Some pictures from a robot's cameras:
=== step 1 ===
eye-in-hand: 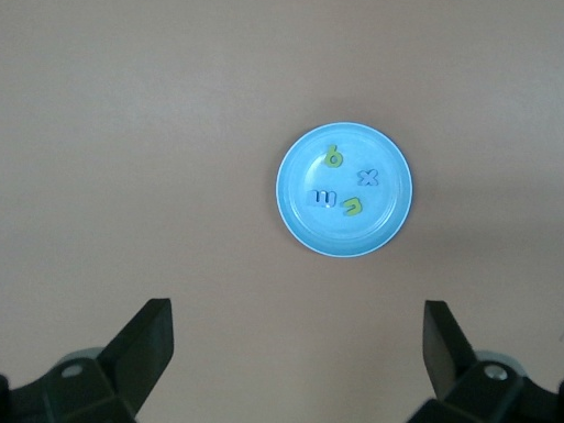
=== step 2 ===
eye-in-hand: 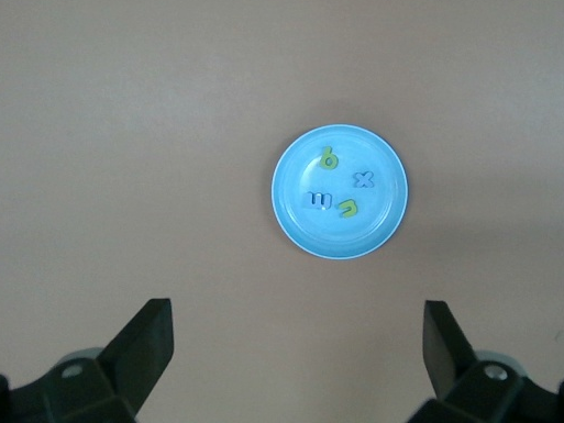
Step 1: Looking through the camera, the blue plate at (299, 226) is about 639 millimetres away.
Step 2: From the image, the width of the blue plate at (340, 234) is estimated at 199 millimetres.
